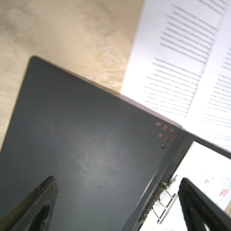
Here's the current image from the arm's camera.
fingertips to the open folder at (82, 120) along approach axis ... 10.0 cm
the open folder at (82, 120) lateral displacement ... 5.5 cm left
